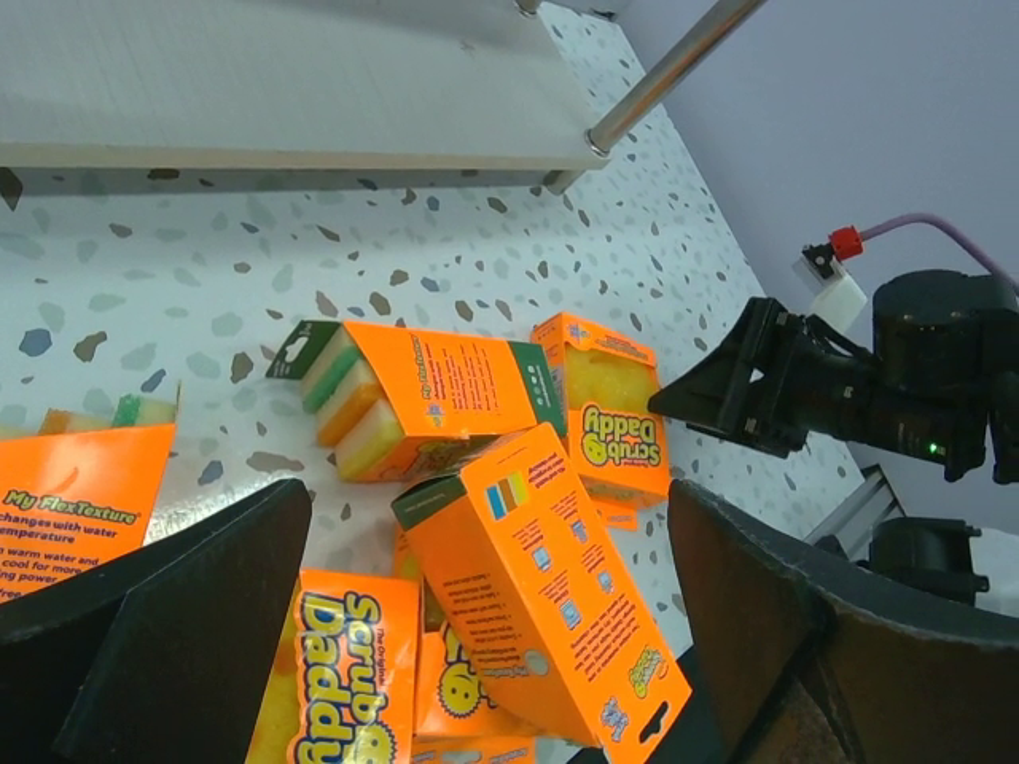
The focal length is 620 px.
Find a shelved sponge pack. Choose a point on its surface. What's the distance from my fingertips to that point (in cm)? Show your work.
Where the fingertips would meet: pixel (485, 489), depth ≈ 14.8 cm
Shelved sponge pack: pixel (402, 398), depth ≈ 32.5 cm
Forward = object depth − fingertip depth = 32.5 − 14.8 = 17.7 cm
Right of the fingertips ≈ -5.3 cm
Down from the fingertips ≈ -1.8 cm
Straight-line distance = √(forward² + right² + down²) = √(17.7² + (-5.3)² + (-1.8)²) = 18.6 cm
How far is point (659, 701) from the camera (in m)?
0.304
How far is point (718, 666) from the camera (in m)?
0.112
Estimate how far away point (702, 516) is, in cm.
12.1
